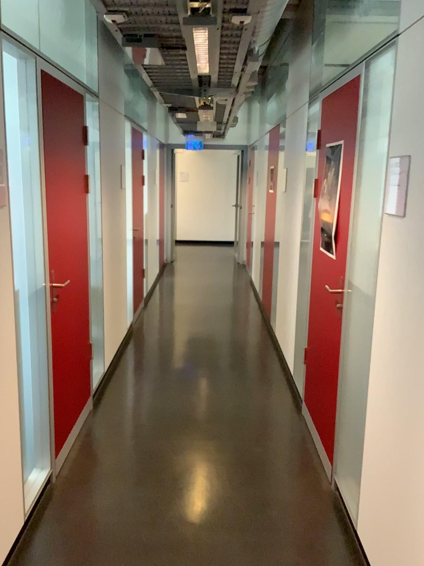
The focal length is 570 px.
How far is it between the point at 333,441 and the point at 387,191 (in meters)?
1.50

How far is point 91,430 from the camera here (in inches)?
144

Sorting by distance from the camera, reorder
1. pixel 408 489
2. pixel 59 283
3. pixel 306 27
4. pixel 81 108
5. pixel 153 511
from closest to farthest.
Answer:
pixel 408 489 < pixel 153 511 < pixel 59 283 < pixel 81 108 < pixel 306 27

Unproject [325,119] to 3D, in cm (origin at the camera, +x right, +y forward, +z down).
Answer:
(63, 324, -91)

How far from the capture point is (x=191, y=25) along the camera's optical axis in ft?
8.75

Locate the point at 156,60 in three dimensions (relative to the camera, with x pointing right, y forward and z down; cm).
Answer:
(-35, 361, -139)

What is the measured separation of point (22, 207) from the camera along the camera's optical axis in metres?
2.46

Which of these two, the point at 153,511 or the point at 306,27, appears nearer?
the point at 153,511

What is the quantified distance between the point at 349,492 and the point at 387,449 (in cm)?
74

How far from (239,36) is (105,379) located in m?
2.73

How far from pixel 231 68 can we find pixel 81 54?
1.03m

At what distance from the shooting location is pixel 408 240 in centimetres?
197

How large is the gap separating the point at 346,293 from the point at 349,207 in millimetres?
438

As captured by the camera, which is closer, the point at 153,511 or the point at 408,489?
the point at 408,489

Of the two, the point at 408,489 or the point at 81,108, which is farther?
the point at 81,108

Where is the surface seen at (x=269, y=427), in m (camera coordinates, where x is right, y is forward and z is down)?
(0.37, 3.77, 0.95)

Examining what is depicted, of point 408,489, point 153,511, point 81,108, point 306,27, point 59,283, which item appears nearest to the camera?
point 408,489

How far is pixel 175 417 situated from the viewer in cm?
389

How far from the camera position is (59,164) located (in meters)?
3.06

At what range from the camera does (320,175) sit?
131 inches

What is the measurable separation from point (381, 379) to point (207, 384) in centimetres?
237

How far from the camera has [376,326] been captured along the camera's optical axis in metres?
2.32

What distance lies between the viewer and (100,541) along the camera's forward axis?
2556 millimetres
